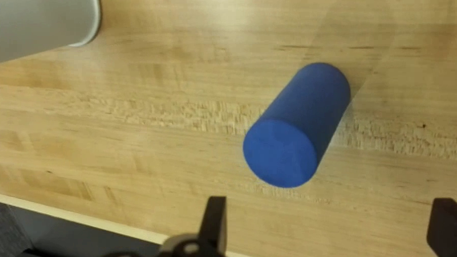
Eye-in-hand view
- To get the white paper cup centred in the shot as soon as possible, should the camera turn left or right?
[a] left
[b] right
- [a] left
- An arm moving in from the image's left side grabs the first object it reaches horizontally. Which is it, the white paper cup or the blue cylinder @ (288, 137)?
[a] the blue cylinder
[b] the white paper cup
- [b] the white paper cup
